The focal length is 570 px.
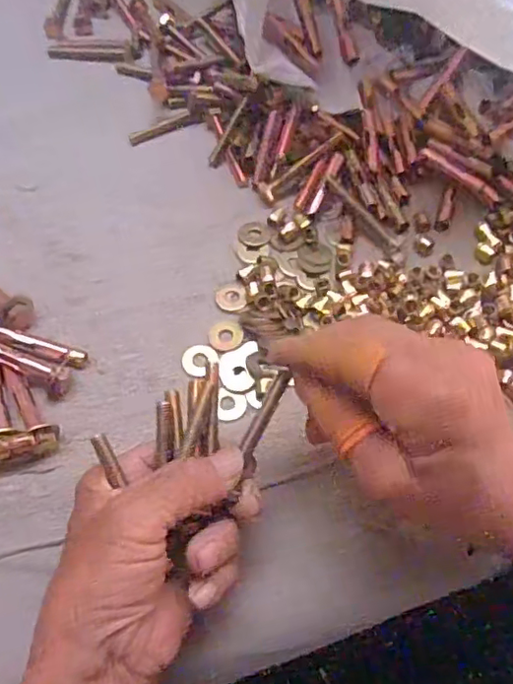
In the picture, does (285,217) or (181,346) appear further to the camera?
(285,217)

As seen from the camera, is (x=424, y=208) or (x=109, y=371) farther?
(x=424, y=208)

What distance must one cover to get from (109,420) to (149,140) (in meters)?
0.210

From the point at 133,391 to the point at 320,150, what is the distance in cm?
20.3

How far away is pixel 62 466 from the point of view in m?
0.288

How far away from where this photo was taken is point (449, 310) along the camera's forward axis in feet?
1.101

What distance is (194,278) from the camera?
35.9 cm

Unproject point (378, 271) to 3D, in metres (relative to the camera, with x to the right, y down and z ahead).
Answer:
(0.074, -0.041, 0.356)

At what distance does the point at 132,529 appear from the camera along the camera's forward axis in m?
0.207

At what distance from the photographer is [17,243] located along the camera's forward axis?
0.362 m

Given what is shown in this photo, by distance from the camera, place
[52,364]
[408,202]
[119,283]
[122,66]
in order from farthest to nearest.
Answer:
[122,66] → [408,202] → [119,283] → [52,364]

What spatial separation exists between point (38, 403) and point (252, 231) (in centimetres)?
17.0

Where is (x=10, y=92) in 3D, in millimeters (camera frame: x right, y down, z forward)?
(-178, -177, 428)

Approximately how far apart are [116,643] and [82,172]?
307 mm

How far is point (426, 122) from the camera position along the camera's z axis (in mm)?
403

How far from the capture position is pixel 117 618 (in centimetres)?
19.9

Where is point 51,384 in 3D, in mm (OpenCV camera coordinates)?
(-111, 24, 304)

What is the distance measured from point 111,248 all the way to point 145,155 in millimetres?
81

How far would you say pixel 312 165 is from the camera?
391 mm

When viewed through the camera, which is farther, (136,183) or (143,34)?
(143,34)

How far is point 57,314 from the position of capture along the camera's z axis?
13.14 inches

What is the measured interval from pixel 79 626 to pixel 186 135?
329 millimetres

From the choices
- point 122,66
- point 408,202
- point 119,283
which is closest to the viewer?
point 119,283
